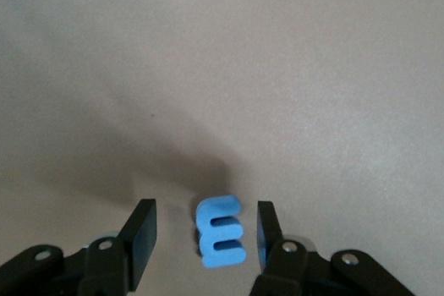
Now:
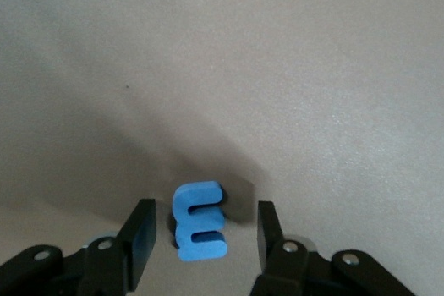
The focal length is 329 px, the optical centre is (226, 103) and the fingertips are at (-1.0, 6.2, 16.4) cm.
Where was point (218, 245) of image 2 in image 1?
[237, 252]
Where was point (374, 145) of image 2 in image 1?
[372, 157]
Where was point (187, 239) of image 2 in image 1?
[210, 248]
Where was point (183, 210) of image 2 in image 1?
[206, 221]
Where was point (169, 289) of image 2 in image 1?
[195, 294]
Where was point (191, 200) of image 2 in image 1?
[213, 212]
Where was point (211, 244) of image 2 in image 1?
[231, 252]
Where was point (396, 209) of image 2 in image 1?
[394, 213]
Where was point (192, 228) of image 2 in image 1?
[214, 238]
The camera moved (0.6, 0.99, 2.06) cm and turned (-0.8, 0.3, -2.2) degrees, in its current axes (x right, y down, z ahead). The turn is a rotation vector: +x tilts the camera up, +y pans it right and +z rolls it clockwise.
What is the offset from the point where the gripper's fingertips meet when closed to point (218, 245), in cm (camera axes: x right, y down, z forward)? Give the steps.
Match in image 1: (237, 252)
Lens distortion: small
Without the rotation = (237, 252) rotated by (0.8, -0.3, 2.2) degrees = (230, 247)
Parallax in x = 230 - 218 = 12 px
Pixels from centre = 230 - 226 = 4 px
Depth = (focal length * move right - pixels from centre * move ahead) / parallax = (329 * 0.6 - 4 * 2.06) / 12 = (197.4 - 8.24) / 12 = 189.16 / 12 = 15.8 cm
Right of the camera = (x - centre x) * depth / focal length = (218 - 226) * 15.8 / 329 = -0.4 cm
Down from the camera = (y - centre y) * depth / focal length = (245 - 103) * 15.8 / 329 = 6.8 cm
Offset = (right, down, depth) - fingertips = (-0.4, 6.8, 15.8) - (-1.0, 6.2, 16.4) = (0.6, 0.6, -0.6) cm
Between the fingers? yes
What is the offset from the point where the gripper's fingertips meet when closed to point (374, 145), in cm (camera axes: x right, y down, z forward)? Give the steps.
Match in image 1: (372, 157)
Lens distortion: small
Without the rotation = (372, 157) rotated by (0.8, -0.3, 2.2) degrees = (368, 158)
Parallax in y = 158 - 145 = 13 px
Pixels from centre = 158 - 103 = 55 px
Depth = (focal length * move down - pixels from centre * move ahead) / parallax = (329 * 0.99 - 55 * 2.06) / 13 = (325.71 - 113.3) / 13 = 212.41 / 13 = 16.3 cm
Right of the camera = (x - centre x) * depth / focal length = (374 - 226) * 16.3 / 329 = 7.3 cm
Down from the camera = (y - centre y) * depth / focal length = (145 - 103) * 16.3 / 329 = 2.1 cm
Offset = (right, down, depth) - fingertips = (7.3, 2.1, 16.3) - (-1.0, 6.2, 16.4) = (8.3, -4.1, -0.1) cm
Between the fingers? no
